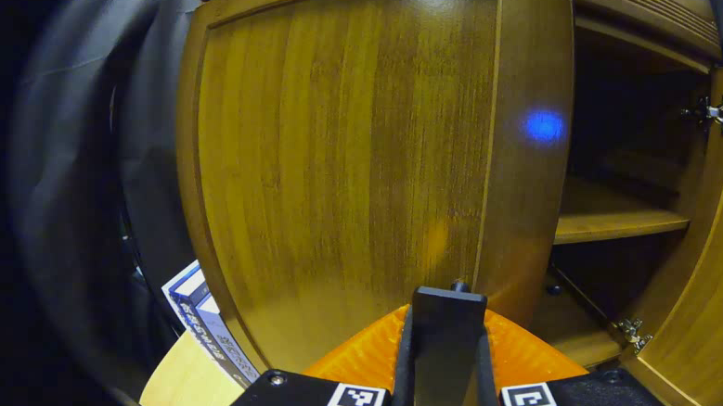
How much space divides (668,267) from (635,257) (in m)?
0.076

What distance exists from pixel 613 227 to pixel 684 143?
17.5 centimetres

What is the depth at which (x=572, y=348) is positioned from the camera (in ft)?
1.054

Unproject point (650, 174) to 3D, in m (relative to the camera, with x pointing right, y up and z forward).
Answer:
(0.377, 0.033, 0.254)

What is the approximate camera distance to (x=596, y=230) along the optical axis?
0.203 m

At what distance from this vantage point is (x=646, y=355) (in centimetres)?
22.0

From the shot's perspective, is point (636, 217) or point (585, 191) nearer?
point (636, 217)

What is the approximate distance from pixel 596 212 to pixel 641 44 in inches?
8.21

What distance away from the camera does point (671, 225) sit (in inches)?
7.39

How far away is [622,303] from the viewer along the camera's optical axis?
30.7 centimetres

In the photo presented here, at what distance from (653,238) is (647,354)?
0.679ft

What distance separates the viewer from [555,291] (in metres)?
0.465

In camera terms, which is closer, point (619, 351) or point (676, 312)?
point (676, 312)

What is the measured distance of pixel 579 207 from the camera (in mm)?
269

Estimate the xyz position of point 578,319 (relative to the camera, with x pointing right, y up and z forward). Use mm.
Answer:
(356, -251, 382)

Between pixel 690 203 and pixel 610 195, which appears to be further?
pixel 610 195

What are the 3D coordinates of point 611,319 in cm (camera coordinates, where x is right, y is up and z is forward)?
(38.3, -24.0, 32.4)

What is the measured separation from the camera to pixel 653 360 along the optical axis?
202 mm

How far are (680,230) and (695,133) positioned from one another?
14.0 centimetres

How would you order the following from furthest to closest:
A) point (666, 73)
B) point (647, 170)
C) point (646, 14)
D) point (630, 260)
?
point (630, 260) > point (647, 170) > point (666, 73) > point (646, 14)

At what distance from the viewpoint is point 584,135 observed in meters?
0.408

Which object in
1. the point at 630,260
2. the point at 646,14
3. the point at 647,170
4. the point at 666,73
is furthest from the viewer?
the point at 630,260

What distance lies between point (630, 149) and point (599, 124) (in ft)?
0.308
